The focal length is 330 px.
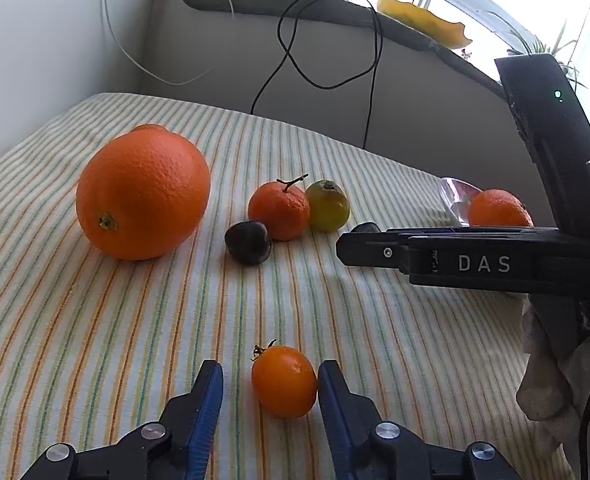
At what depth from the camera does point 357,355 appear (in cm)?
14.9

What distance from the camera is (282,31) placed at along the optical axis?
454 millimetres

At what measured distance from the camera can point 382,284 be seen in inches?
7.84

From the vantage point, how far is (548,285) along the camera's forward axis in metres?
0.091

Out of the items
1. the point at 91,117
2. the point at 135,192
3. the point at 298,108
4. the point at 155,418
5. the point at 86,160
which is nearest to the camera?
the point at 155,418

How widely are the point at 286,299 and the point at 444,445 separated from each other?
0.359ft

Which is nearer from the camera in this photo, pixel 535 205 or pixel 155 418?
pixel 155 418

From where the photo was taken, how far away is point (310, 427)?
0.113 metres

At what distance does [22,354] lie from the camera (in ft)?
0.301

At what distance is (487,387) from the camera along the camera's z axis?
15.9 cm

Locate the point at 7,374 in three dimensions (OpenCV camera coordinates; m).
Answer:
(-0.113, 0.048, 0.082)

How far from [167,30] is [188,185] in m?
0.477

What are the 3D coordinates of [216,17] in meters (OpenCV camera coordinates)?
(-0.117, -0.372, 0.435)

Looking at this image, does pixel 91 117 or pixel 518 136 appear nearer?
pixel 91 117

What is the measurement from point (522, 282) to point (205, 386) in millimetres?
117

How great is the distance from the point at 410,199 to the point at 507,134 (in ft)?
1.558

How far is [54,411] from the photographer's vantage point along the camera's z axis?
82 millimetres

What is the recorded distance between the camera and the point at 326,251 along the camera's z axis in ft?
0.679

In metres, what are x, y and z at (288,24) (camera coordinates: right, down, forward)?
(-0.003, -0.351, 0.446)

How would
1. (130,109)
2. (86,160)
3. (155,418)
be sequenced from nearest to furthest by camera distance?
1. (155,418)
2. (86,160)
3. (130,109)

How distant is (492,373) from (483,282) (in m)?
0.106

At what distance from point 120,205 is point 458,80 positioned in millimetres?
623

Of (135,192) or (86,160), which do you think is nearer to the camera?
(135,192)
